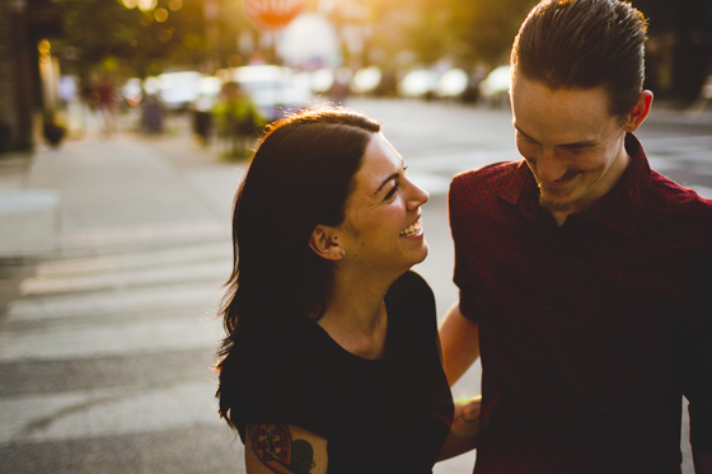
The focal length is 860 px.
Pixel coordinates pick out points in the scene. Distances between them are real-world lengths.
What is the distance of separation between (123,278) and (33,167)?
1163 centimetres

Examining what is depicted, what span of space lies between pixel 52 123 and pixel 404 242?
24823 mm

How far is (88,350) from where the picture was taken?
603 cm

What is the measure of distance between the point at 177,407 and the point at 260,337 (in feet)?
10.9

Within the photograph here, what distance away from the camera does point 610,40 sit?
5.22 ft

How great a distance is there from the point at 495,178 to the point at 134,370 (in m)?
4.15

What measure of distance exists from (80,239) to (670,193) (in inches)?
369

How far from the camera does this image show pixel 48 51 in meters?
37.0

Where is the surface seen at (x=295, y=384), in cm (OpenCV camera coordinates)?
(-12, 29, 172)

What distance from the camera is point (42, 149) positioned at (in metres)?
24.4

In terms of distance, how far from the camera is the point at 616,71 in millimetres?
1614

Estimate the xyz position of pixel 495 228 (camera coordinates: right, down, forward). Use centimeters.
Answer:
(30, -2, 184)

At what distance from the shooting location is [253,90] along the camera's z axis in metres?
28.5

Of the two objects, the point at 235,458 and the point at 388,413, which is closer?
the point at 388,413

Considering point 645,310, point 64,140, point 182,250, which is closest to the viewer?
point 645,310

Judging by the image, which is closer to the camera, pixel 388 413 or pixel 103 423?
pixel 388 413

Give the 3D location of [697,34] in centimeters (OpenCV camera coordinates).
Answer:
(1339, -794, 3252)

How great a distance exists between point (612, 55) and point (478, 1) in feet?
151

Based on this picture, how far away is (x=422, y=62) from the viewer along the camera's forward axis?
67.6 meters

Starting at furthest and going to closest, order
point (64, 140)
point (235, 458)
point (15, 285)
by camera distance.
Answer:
point (64, 140), point (15, 285), point (235, 458)

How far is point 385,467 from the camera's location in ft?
6.02

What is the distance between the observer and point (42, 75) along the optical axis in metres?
31.2
